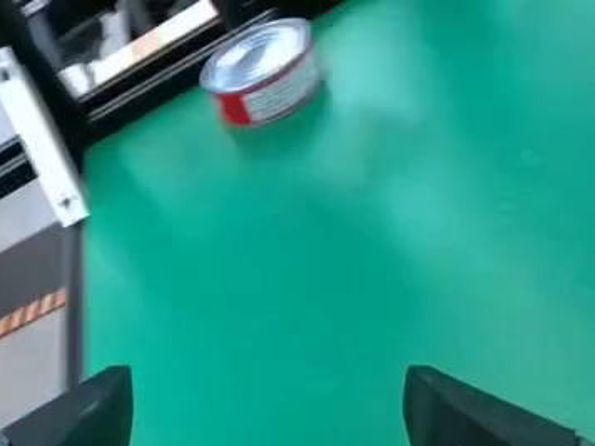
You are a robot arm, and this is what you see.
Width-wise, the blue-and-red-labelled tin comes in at 3.1 inches.
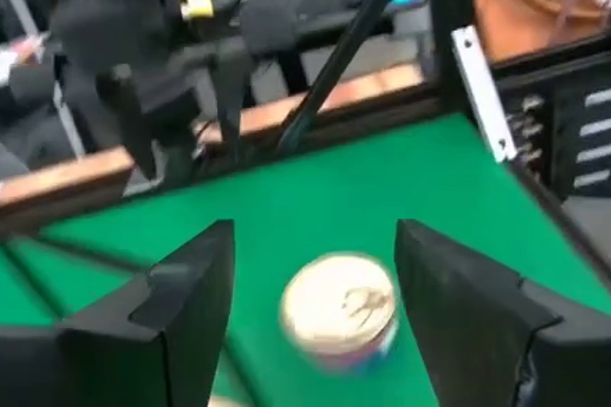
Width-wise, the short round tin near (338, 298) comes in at 3.2 inches.
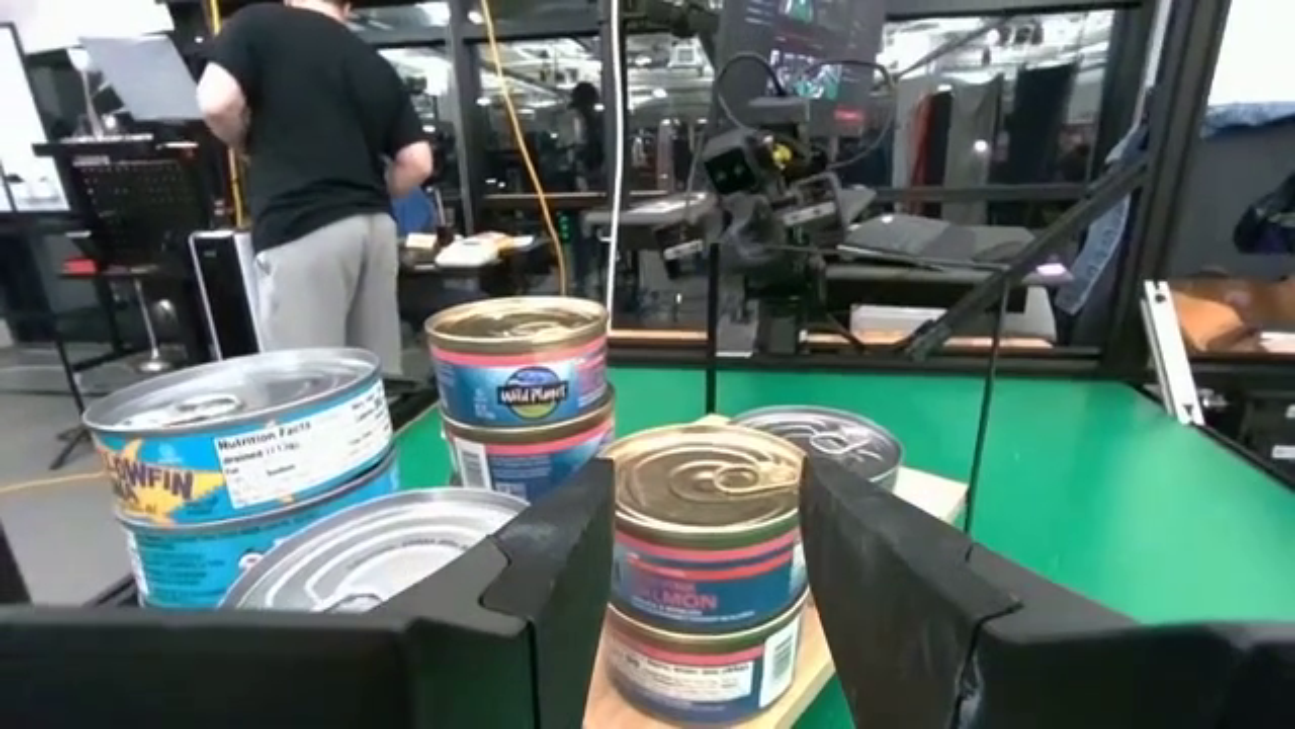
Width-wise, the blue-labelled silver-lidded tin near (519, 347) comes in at 3.0 inches.
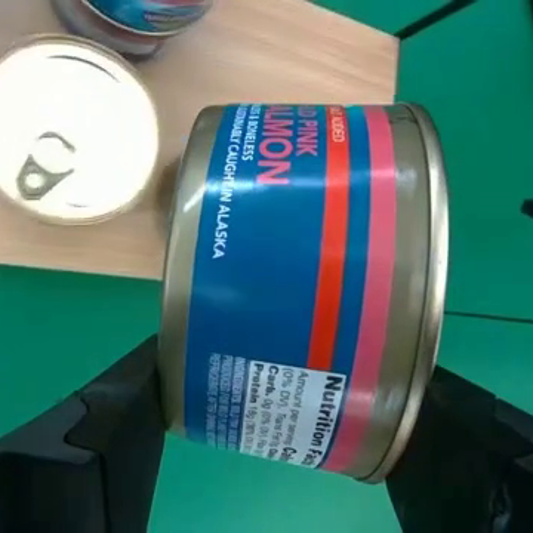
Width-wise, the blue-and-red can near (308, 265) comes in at 1.8 inches.
